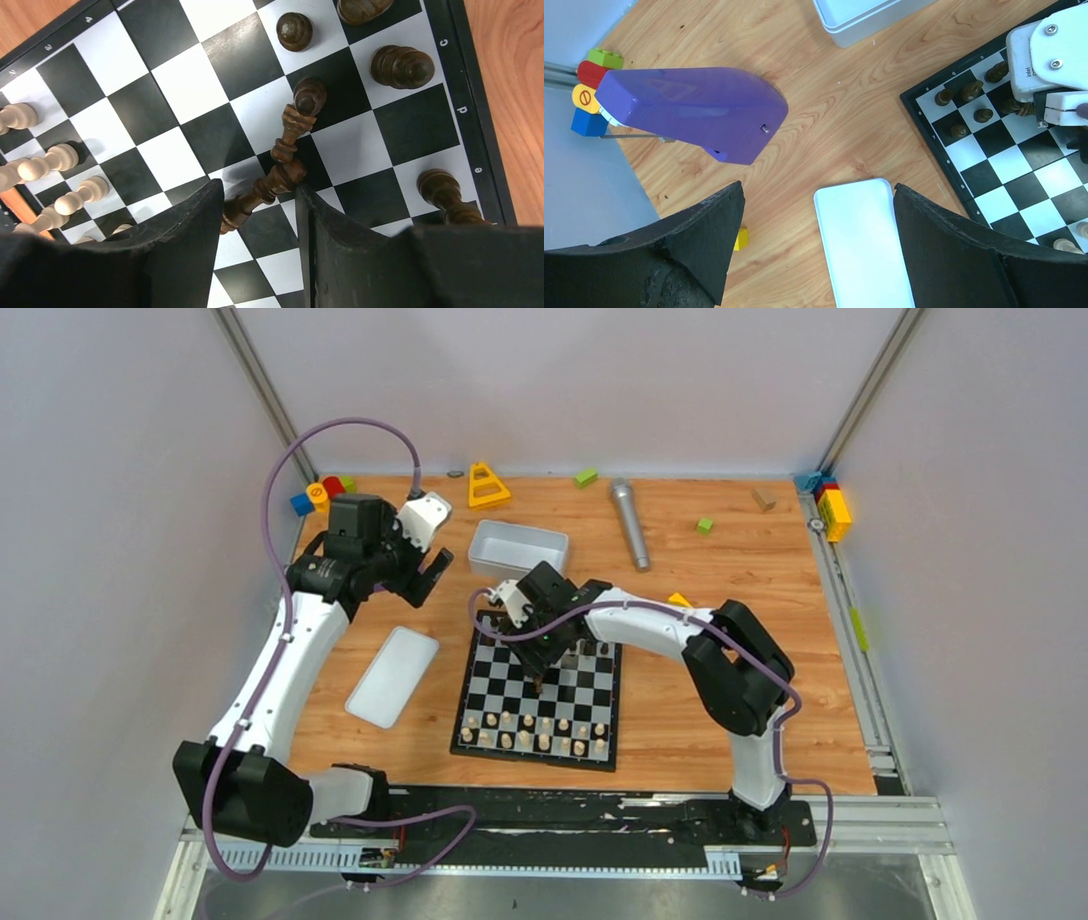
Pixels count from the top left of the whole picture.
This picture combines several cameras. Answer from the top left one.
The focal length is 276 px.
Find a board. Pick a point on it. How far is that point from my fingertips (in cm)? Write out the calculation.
Where the fingertips would meet: pixel (258, 185), depth ≈ 14.9 cm
Board: pixel (192, 83), depth ≈ 14.2 cm
Forward = object depth - fingertip depth = 14.2 - 14.9 = -0.7 cm
Right of the fingertips ≈ -3.3 cm
Down from the fingertips ≈ -5.4 cm
Distance = √(forward² + right² + down²) = √((-0.7)² + (-3.3)² + (-5.4)²) = 6.4 cm
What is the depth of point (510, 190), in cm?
14.9
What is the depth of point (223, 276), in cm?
18.5
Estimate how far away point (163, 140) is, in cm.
15.6
